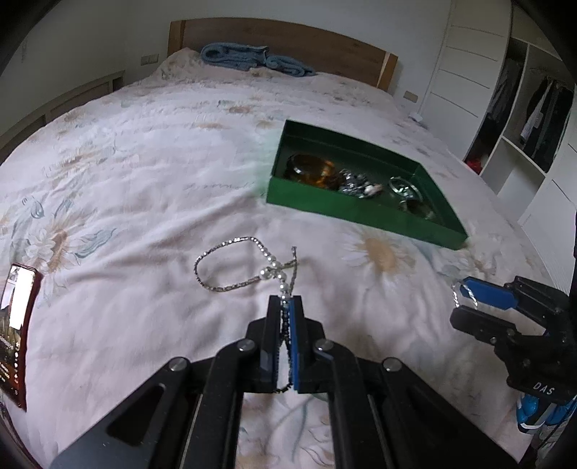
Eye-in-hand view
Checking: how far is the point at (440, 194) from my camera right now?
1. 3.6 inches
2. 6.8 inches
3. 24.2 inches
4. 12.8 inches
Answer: 4. 12.8 inches
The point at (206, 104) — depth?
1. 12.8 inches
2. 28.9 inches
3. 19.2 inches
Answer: 3. 19.2 inches
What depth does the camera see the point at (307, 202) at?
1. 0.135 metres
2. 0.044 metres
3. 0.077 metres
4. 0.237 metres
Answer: 4. 0.237 metres
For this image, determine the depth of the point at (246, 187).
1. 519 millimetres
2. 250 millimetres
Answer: 2. 250 millimetres
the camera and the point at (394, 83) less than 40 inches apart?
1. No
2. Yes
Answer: 1. No
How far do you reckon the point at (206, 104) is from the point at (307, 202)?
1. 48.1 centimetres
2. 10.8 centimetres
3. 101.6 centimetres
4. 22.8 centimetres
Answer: 1. 48.1 centimetres
